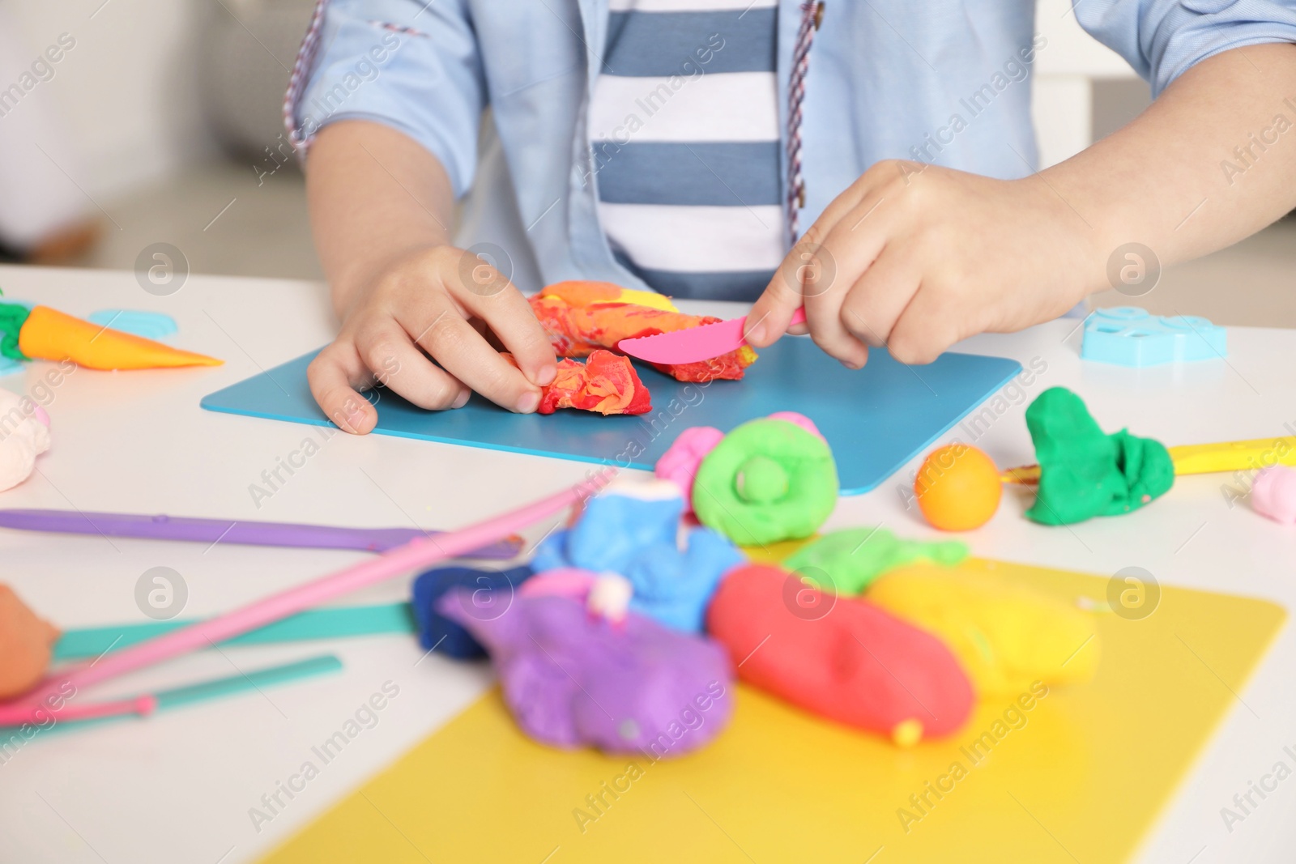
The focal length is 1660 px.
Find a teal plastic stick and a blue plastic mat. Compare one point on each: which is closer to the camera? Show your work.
Teal plastic stick: pixel (257, 636), depth ≈ 38.9 cm
Blue plastic mat: pixel (779, 382), depth ≈ 56.5 cm
Compare the depths: 38.9 < 56.5
Closer: teal plastic stick
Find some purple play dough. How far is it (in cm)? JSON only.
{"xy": [604, 678], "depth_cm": 33.8}
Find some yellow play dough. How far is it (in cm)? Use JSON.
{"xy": [993, 626], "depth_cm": 35.1}
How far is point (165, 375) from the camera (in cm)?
61.5
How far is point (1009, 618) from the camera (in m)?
0.352
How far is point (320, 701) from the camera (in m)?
0.368
